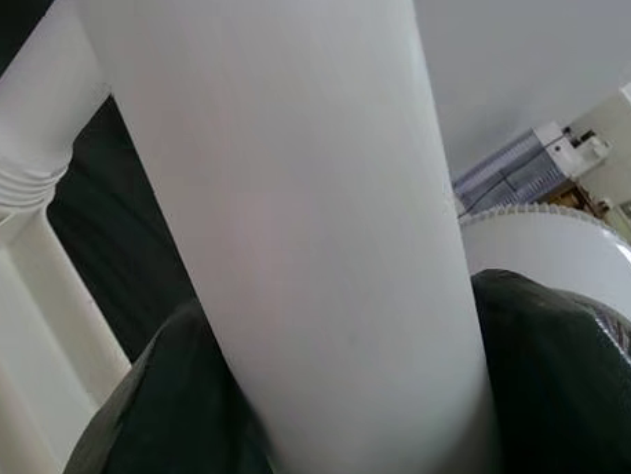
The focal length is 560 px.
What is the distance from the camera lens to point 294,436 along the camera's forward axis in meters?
0.068

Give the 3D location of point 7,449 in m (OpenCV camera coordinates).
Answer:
(-0.117, 0.081, 0.206)

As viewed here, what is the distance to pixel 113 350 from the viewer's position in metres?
0.255

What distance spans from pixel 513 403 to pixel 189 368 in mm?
40

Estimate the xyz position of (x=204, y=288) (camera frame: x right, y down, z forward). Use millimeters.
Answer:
(-13, 6, 67)

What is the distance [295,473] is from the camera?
72 millimetres

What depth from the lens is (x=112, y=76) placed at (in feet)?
0.206

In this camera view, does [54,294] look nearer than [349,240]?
No

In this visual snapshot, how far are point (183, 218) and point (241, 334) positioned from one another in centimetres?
1.5

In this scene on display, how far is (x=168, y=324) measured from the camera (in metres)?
0.076

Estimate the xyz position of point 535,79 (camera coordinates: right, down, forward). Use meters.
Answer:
(0.347, -0.248, 0.873)

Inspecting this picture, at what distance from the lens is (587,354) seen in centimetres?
6.1

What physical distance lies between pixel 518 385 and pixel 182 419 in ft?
0.131

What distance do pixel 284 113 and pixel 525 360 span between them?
0.132ft

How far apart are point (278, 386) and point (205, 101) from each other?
34mm

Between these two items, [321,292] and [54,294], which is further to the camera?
[54,294]

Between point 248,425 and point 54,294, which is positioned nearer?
point 248,425

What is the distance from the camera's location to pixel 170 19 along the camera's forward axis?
0.058m

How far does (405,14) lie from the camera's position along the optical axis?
63 millimetres

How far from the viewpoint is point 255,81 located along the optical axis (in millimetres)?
57
